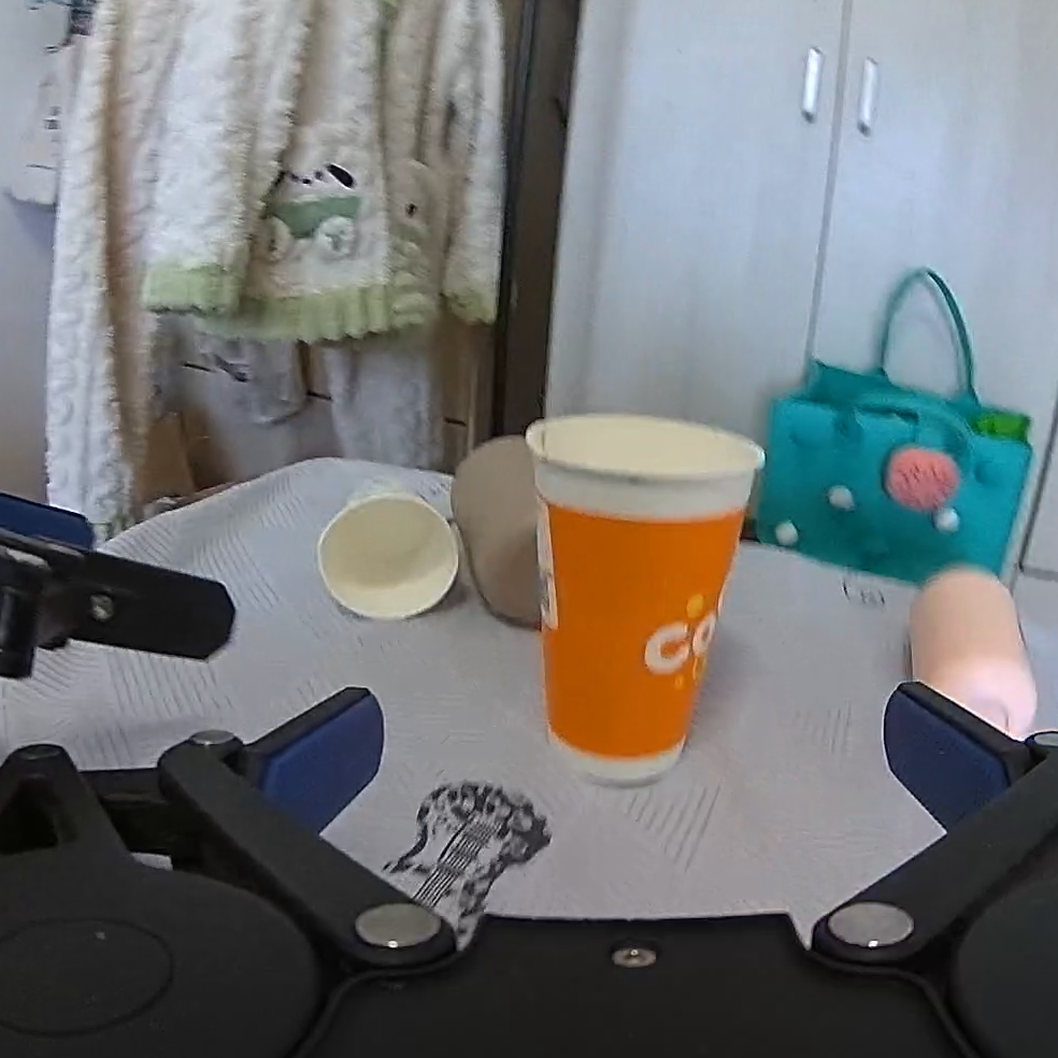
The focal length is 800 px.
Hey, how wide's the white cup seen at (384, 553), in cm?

Around 7.5 centimeters across.

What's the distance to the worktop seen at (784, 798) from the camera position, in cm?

I'd say 30.7 centimeters.

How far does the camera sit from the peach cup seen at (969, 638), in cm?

That's 34.1 centimeters.

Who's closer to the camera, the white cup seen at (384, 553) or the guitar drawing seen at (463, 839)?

I'd say the guitar drawing.

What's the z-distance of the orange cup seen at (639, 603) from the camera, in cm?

Somewhere near 27.1 centimeters.

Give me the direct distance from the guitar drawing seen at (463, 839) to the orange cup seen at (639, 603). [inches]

Best guess: 4.2 inches.

